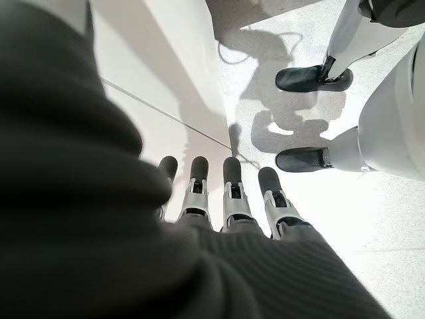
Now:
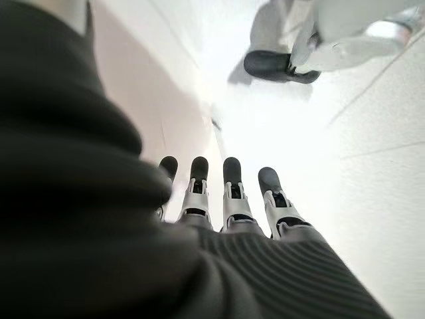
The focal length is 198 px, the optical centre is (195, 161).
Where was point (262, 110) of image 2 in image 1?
[291, 186]
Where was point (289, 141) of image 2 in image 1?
[319, 221]
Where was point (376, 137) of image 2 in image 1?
[416, 229]
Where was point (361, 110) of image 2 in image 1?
[398, 199]
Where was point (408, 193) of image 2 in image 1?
out of view
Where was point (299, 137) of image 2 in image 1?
[330, 217]
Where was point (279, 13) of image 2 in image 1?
[310, 102]
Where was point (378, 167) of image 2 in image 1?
[418, 262]
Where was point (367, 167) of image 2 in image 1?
[407, 260]
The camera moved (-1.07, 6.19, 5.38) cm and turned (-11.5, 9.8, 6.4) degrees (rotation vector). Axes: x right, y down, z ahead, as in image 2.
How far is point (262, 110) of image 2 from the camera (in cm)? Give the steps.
Same point in image 1: (291, 186)
Lens distortion: small
With the camera's turn undone = (291, 186) rotated by (11.5, -9.8, -6.4) degrees = (252, 137)
Disparity in y = 137 - 110 = 27 px
Pixels from centre = 137 - 161 = -24 px
Depth = (focal length * move down - pixels from centre * move ahead) / disparity = (198 * 6.19 - (-24) * 5.38) / 27 = (1225.62 - (-129.12)) / 27 = 1354.74 / 27 = 50.2 cm
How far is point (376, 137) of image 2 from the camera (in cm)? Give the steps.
Same point in image 1: (416, 229)
Lens distortion: too large to triangulate
Estimated depth ~ 47.4 cm
